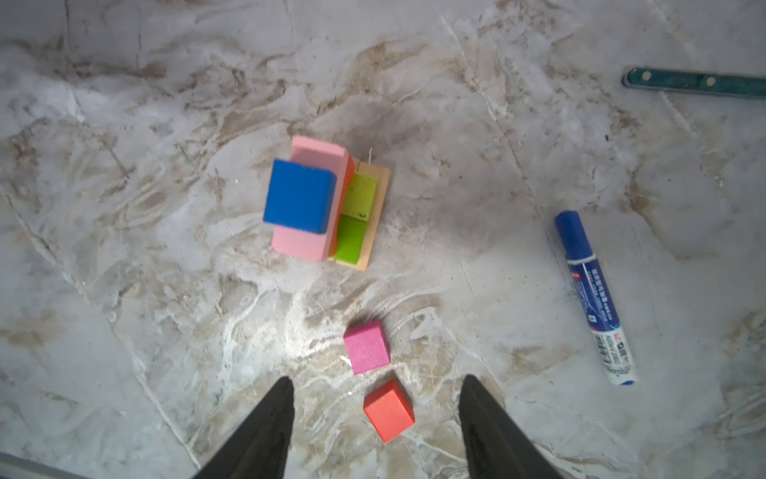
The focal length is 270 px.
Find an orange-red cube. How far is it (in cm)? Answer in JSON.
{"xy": [388, 410], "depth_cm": 20.9}
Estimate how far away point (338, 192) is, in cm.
14.6
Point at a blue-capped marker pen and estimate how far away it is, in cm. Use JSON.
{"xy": [593, 290], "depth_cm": 19.9}
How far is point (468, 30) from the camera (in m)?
0.212
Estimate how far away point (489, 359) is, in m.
0.221
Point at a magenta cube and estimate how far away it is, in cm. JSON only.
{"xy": [367, 346], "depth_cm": 20.8}
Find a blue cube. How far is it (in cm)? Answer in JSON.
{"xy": [299, 201], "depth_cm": 13.0}
